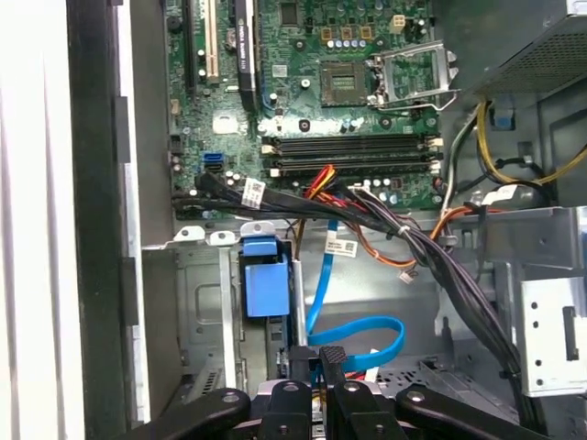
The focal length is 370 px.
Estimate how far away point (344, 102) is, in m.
0.330
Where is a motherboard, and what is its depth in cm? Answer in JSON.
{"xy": [288, 87], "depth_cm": 33.0}
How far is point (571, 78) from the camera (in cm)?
28.7
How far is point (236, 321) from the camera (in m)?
0.187
